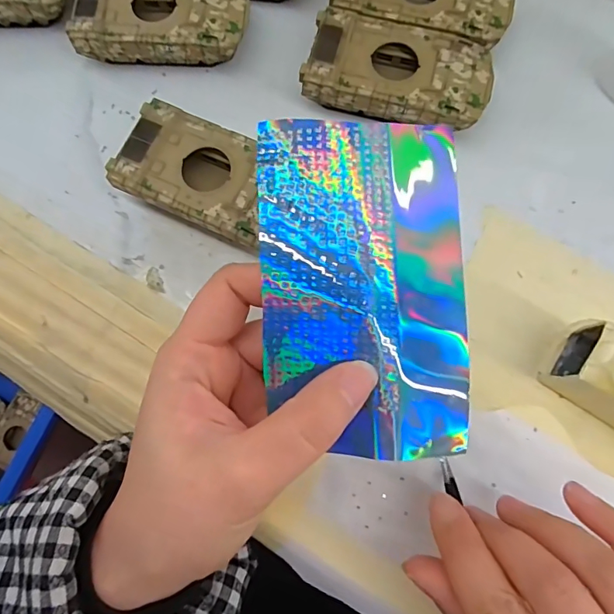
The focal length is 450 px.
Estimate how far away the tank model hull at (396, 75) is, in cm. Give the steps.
Edges: (309, 54), (491, 96)
Real span ≈ 10.2 cm
Span in pixels = sqrt((491 - 309)^2 + (96 - 54)^2) = 187 px
Depth = focal length * real span / span in pixels = 450 * 10.2 / 187 = 24.5 cm
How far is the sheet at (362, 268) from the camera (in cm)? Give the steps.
Edges: (360, 122), (373, 460)
Real span ≈ 12.4 cm
Span in pixels = sqrt((373 - 360)^2 + (460 - 122)^2) = 338 px
Depth = focal length * real span / span in pixels = 450 * 12.4 / 338 = 16.5 cm
